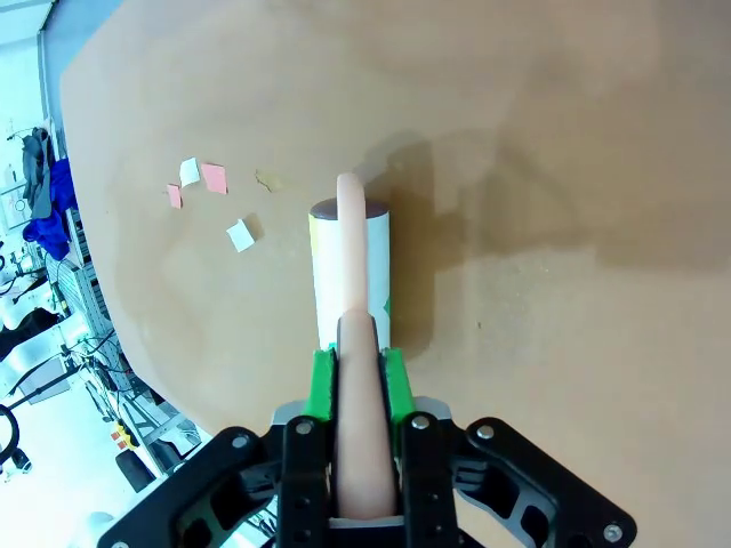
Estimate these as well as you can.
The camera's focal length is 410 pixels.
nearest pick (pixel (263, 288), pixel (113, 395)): Pixel (263, 288).
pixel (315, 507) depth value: 8.6 cm.
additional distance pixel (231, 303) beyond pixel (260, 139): 10.4 cm.
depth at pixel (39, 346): 129.0 cm.
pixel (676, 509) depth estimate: 17.1 cm.
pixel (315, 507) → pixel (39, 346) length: 179.4 cm.
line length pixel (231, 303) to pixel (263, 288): 6.2 cm.
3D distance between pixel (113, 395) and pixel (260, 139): 173.7 cm.
